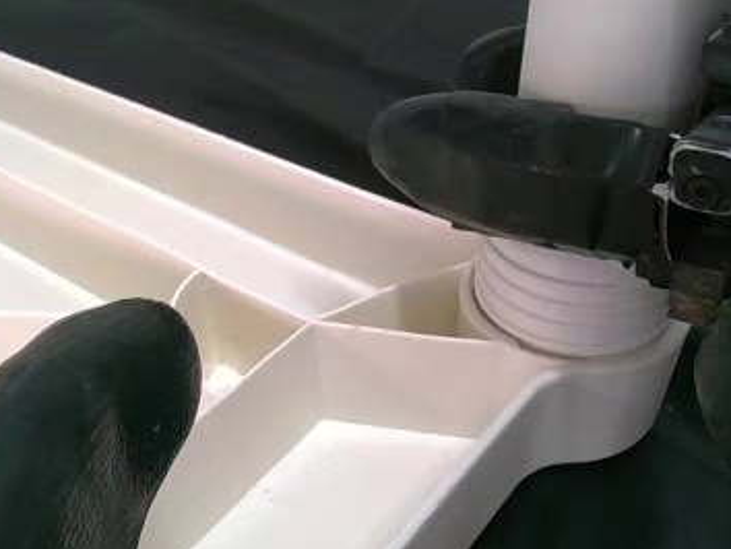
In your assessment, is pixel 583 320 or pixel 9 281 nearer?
pixel 583 320

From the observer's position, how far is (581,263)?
0.176 metres

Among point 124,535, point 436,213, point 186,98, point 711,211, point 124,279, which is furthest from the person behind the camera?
point 186,98

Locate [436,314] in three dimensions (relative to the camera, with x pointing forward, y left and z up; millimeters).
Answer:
(211, -18, -10)

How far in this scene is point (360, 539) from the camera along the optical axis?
177 mm

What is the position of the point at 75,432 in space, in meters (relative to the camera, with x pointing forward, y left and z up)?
(0.071, 0.025, -0.013)

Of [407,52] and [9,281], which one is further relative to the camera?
[407,52]

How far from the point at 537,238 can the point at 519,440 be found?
0.047 m

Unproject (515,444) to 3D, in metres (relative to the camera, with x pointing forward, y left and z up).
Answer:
(0.182, -0.033, -0.037)

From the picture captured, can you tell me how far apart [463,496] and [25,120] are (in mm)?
213

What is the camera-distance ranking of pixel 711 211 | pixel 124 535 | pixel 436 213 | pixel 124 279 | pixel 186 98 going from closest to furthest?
1. pixel 124 535
2. pixel 711 211
3. pixel 436 213
4. pixel 124 279
5. pixel 186 98

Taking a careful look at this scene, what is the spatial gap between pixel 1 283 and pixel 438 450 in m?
0.132

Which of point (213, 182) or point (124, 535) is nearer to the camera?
point (124, 535)

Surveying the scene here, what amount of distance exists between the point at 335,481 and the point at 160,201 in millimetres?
118

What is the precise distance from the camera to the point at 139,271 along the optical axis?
0.225 metres

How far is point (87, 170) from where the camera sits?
280 millimetres

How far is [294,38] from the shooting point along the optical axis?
0.393 meters

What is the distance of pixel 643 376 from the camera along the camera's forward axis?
192 millimetres

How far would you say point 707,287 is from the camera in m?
0.148

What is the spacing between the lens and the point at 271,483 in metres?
0.188

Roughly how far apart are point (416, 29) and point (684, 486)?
26.0 cm

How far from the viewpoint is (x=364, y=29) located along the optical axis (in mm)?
396
